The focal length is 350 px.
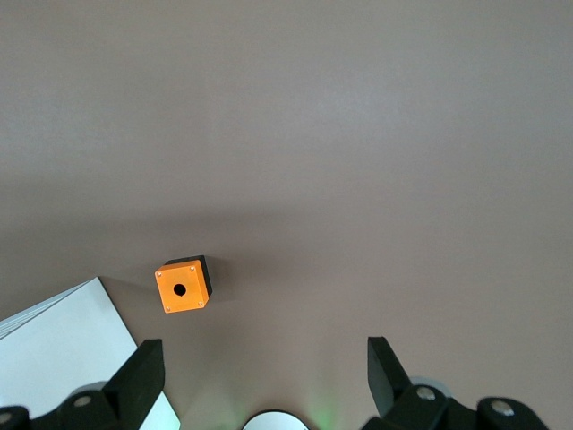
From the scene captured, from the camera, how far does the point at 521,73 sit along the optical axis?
57.4 centimetres

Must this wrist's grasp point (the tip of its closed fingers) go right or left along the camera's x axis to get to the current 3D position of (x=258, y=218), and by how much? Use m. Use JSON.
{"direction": "left", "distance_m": 0.044}

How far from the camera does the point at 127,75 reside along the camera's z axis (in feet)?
1.939

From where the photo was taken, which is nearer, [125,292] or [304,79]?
[304,79]

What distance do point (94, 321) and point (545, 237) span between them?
81.9cm

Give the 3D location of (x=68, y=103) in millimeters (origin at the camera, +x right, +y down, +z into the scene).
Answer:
(-386, -198, 602)

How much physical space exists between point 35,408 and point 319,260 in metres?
0.460

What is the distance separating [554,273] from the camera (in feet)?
2.092

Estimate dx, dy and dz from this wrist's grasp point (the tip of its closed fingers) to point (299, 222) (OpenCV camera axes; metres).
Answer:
(0.031, -0.049, 0.468)

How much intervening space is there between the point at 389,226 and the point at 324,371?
31.7 cm

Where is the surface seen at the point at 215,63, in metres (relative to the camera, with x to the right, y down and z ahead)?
(-0.124, -0.259, 0.583)

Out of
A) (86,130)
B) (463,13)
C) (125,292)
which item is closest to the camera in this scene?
(463,13)

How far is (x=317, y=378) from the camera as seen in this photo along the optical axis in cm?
69.1

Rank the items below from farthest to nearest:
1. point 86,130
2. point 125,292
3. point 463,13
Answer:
point 125,292
point 86,130
point 463,13

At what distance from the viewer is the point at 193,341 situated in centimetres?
68.2

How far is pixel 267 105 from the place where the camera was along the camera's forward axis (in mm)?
595

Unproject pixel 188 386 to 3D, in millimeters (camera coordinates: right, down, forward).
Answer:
(-204, 347, 701)

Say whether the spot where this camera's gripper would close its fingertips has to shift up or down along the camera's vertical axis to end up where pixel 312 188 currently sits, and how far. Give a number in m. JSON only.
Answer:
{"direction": "up", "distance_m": 0.109}

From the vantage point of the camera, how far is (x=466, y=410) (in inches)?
4.09

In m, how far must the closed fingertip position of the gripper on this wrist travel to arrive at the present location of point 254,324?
0.533

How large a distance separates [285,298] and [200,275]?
165 mm

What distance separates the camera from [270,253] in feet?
2.113

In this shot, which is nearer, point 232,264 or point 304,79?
point 304,79

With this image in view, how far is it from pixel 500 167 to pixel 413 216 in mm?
172

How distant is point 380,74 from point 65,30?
537mm

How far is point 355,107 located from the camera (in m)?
0.592

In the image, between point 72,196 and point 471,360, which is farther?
point 471,360
